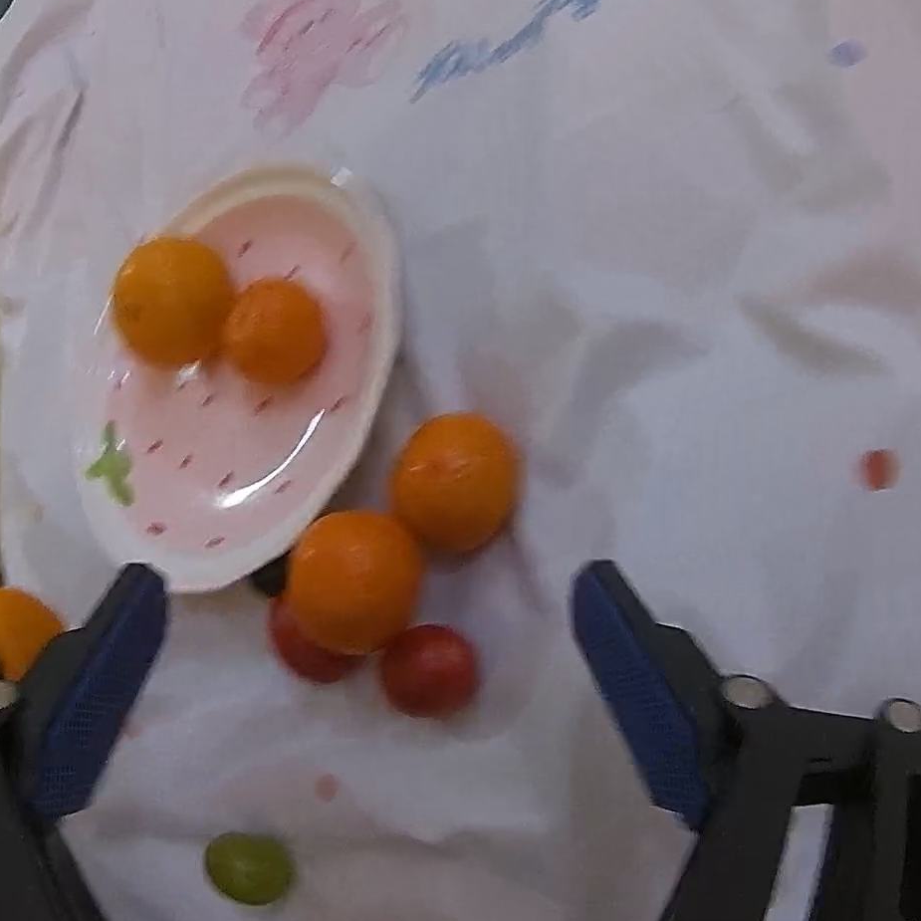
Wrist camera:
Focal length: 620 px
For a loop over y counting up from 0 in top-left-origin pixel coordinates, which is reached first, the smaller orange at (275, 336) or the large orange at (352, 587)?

The smaller orange

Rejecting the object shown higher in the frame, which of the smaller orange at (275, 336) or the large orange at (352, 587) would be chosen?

The large orange

